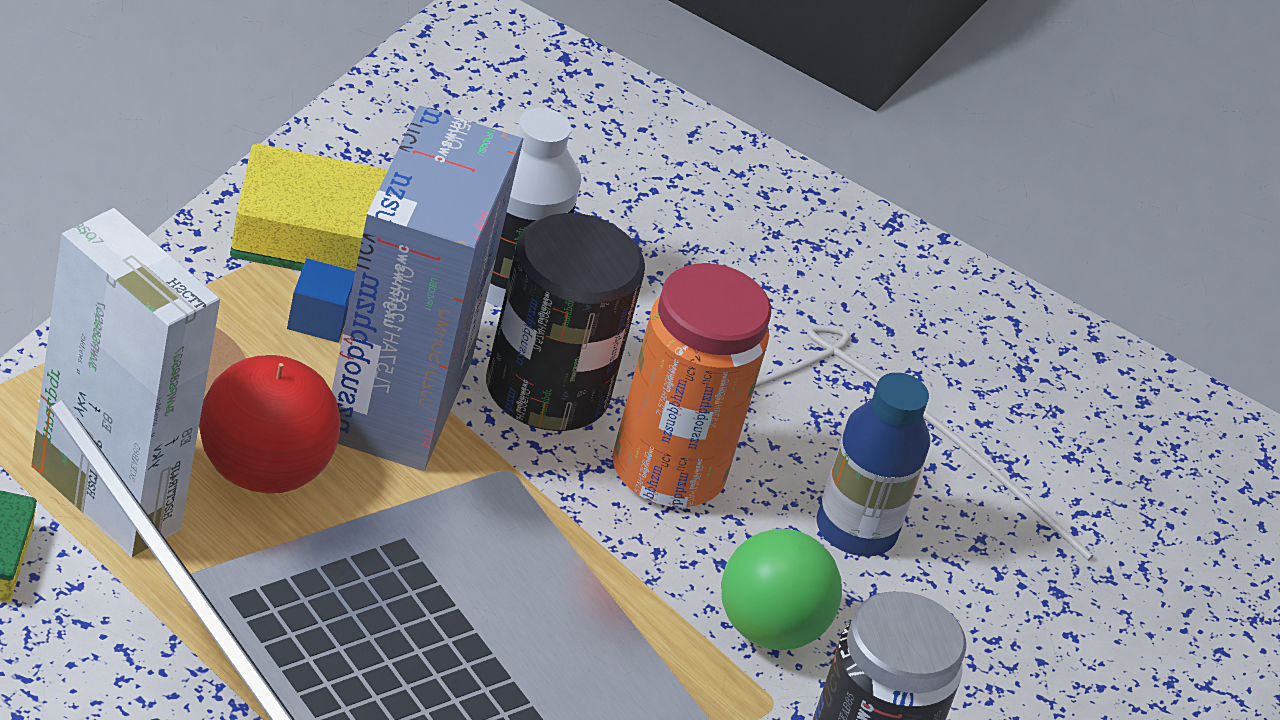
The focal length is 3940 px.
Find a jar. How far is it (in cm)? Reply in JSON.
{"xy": [692, 385], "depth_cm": 217.5}
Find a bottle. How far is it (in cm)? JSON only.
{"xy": [876, 468], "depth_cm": 220.1}
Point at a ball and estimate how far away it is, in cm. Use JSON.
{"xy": [781, 589], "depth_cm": 213.6}
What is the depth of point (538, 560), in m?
2.179
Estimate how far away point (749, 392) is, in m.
2.199
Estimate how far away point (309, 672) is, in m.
2.085
